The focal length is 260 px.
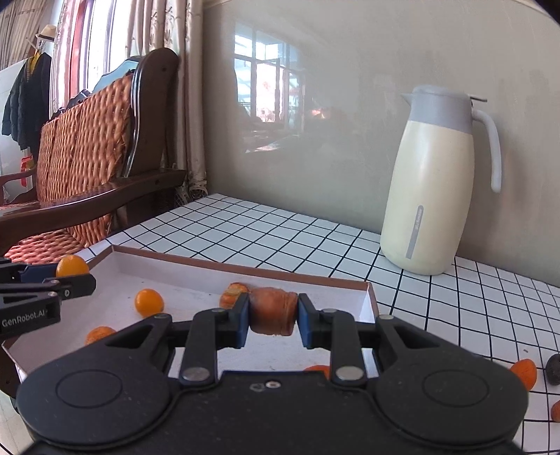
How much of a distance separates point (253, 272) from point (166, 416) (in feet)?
0.807

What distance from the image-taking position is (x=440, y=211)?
306mm

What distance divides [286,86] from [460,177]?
40.2 cm

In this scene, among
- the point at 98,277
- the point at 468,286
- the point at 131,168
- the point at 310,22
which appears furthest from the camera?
the point at 131,168

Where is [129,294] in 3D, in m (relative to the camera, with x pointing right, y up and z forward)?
(-0.184, -0.072, 0.294)

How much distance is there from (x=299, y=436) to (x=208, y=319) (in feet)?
0.188

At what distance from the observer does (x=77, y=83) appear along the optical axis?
127.5cm

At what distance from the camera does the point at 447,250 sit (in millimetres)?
329

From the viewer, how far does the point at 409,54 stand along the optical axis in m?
0.345

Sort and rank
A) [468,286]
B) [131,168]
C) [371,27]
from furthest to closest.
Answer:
[131,168] > [371,27] > [468,286]

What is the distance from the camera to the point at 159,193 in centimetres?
62.5

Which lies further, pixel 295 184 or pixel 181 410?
pixel 295 184

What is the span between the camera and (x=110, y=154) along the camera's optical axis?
1.860ft

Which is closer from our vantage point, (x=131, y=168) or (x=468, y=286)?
(x=468, y=286)

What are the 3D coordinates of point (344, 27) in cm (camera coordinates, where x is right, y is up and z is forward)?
(14.2, 42.2, 38.3)

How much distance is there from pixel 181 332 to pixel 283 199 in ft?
1.794

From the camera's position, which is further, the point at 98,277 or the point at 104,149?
the point at 104,149

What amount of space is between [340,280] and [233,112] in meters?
0.519

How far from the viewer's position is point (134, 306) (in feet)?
0.908

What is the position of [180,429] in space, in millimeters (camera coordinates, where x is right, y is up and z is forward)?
(-18, -37, 38)

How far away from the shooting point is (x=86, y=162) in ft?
2.167

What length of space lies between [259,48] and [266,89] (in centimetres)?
11.0

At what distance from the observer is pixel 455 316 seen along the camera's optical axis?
269mm
